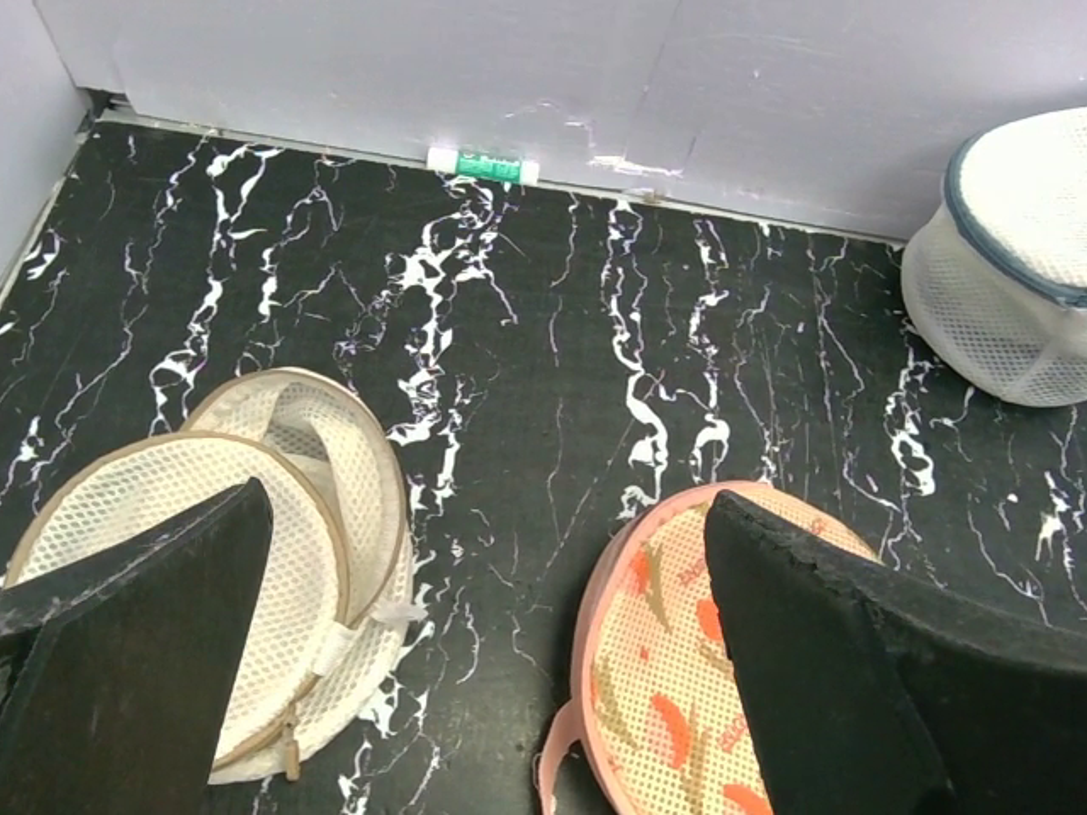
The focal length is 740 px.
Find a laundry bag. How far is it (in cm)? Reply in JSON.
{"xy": [1058, 258], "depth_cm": 38.8}
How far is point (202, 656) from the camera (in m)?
0.116
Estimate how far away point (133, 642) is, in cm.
9.5
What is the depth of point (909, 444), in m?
0.455
